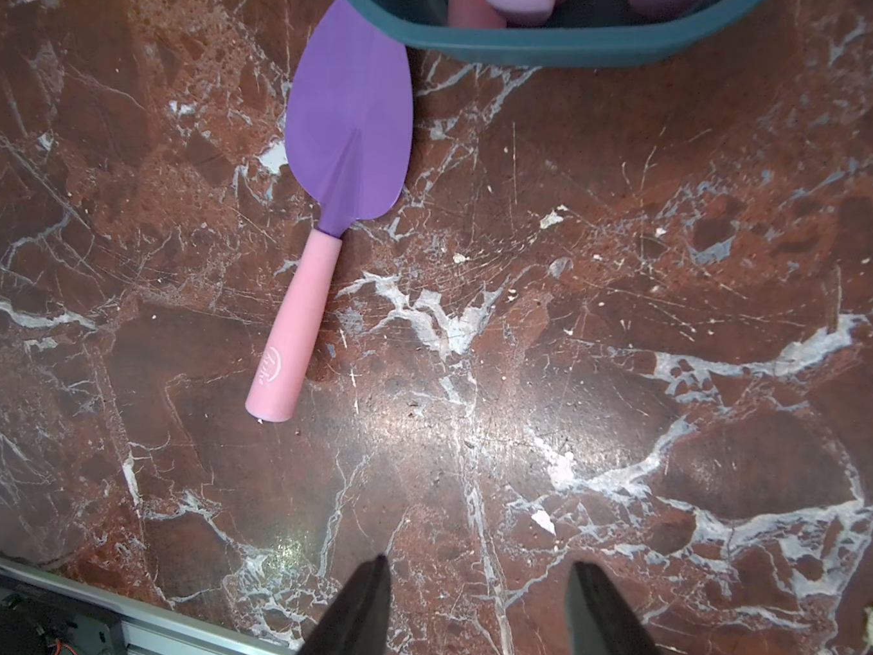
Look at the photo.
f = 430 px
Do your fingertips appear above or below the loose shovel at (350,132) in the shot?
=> below
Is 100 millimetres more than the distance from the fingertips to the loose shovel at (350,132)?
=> no
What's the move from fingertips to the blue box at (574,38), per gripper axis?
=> right by 29 millimetres / up by 104 millimetres / forward by 98 millimetres
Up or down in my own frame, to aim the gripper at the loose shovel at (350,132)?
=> up
